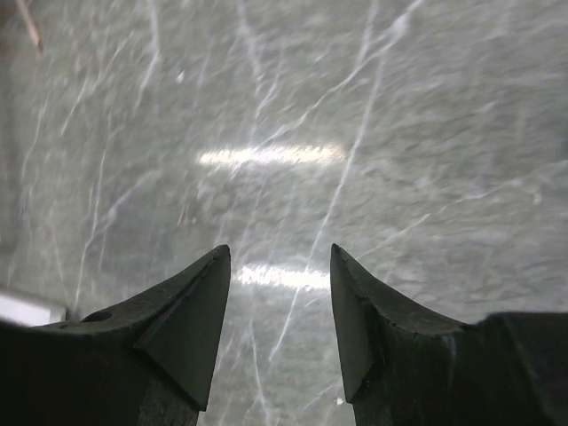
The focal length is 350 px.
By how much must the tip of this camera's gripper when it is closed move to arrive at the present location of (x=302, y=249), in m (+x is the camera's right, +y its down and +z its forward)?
(0.016, 0.020, 0.203)

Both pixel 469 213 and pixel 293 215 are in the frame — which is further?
pixel 293 215

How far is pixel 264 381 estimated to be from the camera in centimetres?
38.0

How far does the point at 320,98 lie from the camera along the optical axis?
1.093 feet

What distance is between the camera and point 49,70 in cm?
45.1

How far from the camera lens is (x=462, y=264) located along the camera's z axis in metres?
0.30

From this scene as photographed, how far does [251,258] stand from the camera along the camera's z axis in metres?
0.37

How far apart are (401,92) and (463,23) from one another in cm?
7.2

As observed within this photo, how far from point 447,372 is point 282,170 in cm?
31.5

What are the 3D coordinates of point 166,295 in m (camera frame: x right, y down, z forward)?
(-0.033, 0.022, 0.092)

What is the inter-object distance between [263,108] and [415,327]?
0.32m

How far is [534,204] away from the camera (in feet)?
0.92

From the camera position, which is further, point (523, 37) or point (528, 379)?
point (523, 37)

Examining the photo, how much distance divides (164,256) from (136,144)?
137 millimetres

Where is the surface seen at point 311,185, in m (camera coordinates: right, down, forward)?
(0.020, -0.026, 0.343)

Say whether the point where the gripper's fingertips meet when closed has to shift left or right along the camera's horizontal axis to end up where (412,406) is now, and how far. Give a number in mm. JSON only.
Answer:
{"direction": "right", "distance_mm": 26}

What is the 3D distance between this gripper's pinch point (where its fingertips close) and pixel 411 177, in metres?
0.20

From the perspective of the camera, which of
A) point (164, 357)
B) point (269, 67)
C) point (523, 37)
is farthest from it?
point (269, 67)

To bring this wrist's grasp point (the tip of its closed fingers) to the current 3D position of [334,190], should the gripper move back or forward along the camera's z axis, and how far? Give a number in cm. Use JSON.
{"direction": "forward", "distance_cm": 18.7}

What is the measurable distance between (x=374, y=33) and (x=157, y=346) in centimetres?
32.2

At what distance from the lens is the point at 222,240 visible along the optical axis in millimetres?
383

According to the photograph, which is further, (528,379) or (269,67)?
(269,67)

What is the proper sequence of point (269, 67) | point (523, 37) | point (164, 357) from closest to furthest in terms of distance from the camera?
point (164, 357) < point (523, 37) < point (269, 67)

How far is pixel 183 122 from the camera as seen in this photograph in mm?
388

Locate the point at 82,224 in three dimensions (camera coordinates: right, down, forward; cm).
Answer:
(-27.4, 1.7, 45.3)

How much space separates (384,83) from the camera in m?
0.31

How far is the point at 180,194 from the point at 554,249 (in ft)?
1.19
